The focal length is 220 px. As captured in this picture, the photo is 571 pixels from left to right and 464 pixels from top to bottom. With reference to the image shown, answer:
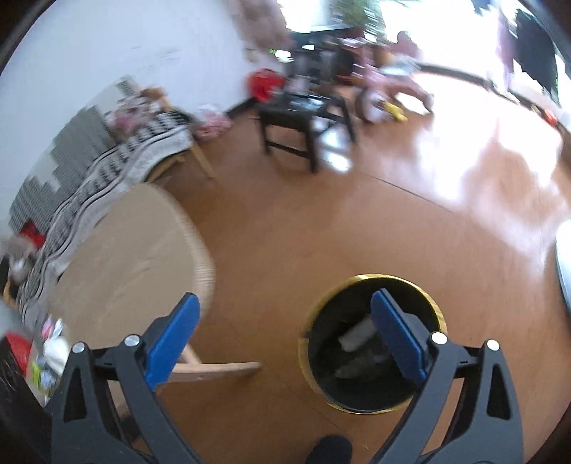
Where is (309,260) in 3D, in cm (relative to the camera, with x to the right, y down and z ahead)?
(7.8, 8.9, 72.5)

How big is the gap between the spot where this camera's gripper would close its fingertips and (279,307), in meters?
0.562

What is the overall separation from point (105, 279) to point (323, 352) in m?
0.511

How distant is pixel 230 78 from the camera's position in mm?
1616

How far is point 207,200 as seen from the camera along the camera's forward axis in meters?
1.124

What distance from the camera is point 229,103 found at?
174.3 cm

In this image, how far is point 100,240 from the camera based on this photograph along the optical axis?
0.407 m

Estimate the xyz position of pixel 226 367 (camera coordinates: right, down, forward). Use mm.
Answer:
(-137, 307, 425)

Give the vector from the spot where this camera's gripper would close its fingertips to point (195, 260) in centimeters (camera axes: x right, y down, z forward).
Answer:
(-11.6, -0.3, 13.1)

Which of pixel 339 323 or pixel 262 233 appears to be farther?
pixel 262 233

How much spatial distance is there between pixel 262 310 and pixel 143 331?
477 mm

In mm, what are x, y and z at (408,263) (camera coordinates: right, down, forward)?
(382, 94, 608)

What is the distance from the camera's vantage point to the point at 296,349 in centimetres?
56.1

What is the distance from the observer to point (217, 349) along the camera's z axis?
0.623 meters

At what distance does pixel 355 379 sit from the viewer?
1.432 feet

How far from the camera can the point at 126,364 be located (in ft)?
0.162

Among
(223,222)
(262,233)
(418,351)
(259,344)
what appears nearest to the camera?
(418,351)

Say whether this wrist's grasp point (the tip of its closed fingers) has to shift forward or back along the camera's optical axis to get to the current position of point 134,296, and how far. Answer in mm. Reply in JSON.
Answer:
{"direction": "forward", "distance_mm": 127}

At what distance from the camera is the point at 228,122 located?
1708 mm

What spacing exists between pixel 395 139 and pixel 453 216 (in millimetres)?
566

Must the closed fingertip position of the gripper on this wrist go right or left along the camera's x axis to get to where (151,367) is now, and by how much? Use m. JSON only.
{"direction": "left", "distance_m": 0.049}

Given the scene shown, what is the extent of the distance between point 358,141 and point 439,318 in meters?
1.009

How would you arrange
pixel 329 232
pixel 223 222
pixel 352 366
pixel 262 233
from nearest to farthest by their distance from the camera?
pixel 352 366
pixel 329 232
pixel 262 233
pixel 223 222

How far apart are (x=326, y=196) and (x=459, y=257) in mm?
569

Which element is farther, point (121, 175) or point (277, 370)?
point (121, 175)

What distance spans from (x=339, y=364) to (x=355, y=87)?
1.334 m

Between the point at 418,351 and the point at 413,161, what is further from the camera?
the point at 413,161
